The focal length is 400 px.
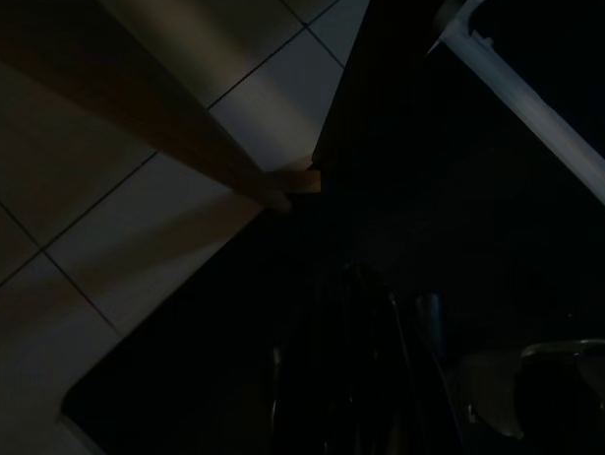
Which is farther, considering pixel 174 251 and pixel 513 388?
pixel 174 251

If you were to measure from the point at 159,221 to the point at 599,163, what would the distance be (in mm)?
806

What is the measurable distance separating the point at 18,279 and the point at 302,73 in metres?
0.58

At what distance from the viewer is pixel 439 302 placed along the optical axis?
687 mm

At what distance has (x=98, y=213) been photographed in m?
0.66

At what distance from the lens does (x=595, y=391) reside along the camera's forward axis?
255 mm

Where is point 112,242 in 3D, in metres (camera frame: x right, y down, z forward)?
(-0.310, 0.025, 0.655)

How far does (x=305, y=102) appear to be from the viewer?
0.70 metres

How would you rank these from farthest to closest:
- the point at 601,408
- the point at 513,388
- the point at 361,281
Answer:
the point at 513,388 → the point at 601,408 → the point at 361,281

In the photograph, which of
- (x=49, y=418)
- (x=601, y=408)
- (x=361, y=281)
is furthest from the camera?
(x=49, y=418)

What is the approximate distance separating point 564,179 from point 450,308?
0.34 metres

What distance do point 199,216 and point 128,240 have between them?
12.1 centimetres

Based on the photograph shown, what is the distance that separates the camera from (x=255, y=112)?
2.244ft

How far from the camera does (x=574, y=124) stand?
29.02 inches

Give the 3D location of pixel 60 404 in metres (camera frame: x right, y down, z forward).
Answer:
(-0.378, 0.276, 0.626)

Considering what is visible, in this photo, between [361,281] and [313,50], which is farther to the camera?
[313,50]

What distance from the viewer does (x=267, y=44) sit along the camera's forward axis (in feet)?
2.28

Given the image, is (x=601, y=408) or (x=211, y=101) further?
(x=211, y=101)

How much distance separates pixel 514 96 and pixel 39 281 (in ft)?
2.90

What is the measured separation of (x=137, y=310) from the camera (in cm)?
65.0

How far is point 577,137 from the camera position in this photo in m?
0.74

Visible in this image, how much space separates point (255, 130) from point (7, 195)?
0.41 metres

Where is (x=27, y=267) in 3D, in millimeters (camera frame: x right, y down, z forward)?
(-441, 64, 642)
